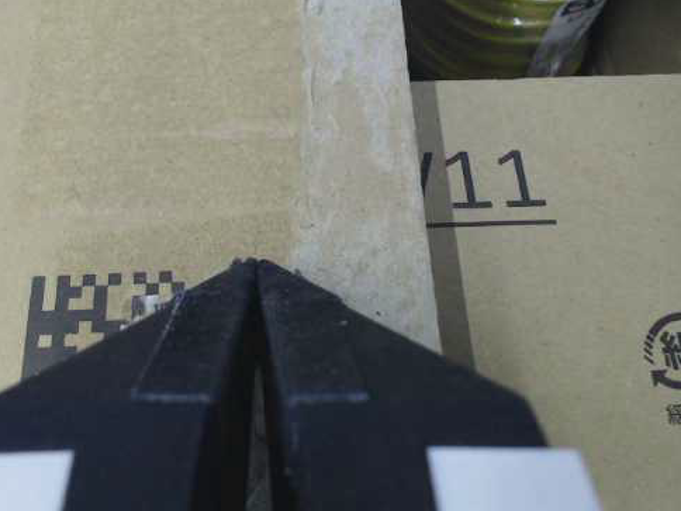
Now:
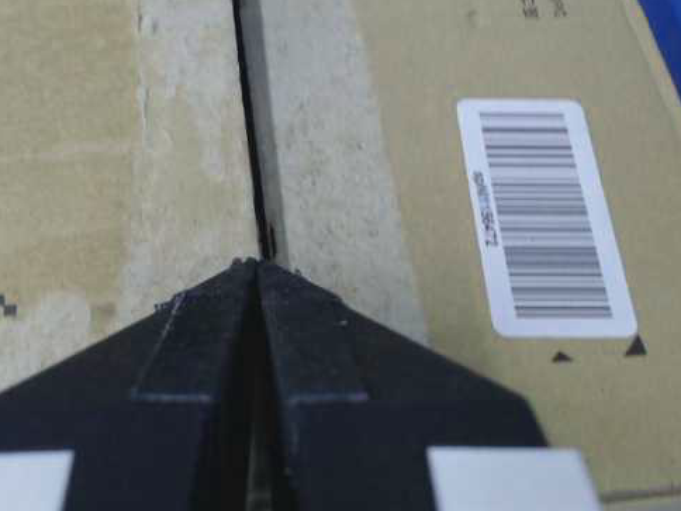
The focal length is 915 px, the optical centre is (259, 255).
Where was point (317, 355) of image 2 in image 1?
on the gripper
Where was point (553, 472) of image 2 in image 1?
on the gripper
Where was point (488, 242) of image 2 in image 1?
moved
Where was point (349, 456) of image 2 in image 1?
on the gripper
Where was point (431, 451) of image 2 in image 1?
on the gripper
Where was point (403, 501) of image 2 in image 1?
on the gripper
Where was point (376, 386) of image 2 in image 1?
on the gripper
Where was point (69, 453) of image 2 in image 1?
on the gripper
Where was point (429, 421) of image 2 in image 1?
on the gripper
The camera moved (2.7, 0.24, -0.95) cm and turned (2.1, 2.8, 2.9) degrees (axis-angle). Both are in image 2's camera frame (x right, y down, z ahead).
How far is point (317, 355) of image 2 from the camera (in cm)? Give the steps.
Match in image 1: it moves with the camera, so can't triangulate
Depth by eye: about 11.0 cm
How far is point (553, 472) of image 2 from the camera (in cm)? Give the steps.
Match in image 1: it moves with the camera, so can't triangulate
Depth by eye: about 8.1 cm
